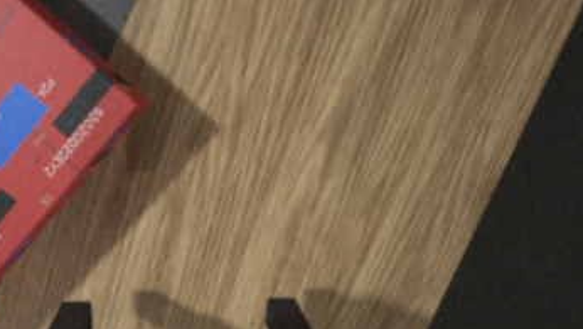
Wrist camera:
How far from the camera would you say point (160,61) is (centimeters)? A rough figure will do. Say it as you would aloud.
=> eighteen centimetres
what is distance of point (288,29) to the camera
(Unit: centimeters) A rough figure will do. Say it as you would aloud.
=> nineteen centimetres
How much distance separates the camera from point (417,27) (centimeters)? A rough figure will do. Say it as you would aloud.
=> twenty-one centimetres
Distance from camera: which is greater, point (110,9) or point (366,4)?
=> point (366,4)
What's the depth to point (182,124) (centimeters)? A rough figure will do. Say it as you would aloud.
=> nineteen centimetres
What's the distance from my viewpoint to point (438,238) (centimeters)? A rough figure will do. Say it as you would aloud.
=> twenty-three centimetres
